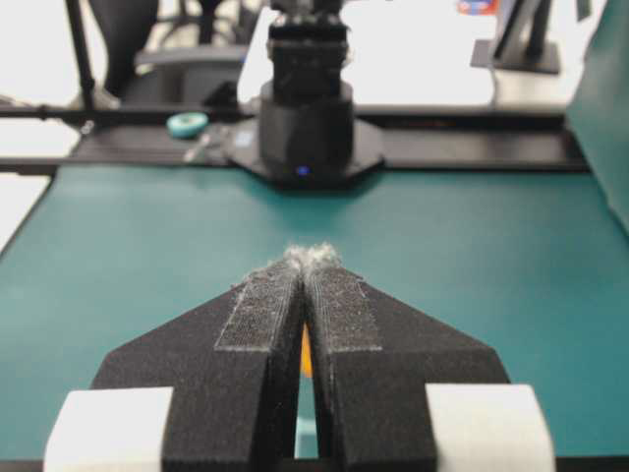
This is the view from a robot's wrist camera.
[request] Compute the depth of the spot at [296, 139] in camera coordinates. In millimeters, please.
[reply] About 732 millimeters
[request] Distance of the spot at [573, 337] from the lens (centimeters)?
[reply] About 56.0 centimeters
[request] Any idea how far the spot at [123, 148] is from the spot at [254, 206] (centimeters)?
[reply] About 22.7 centimeters
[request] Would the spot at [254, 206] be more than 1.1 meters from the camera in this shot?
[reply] Nope
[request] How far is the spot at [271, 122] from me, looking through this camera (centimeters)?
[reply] About 73.6 centimeters
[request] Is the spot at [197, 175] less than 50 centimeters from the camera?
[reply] Nope
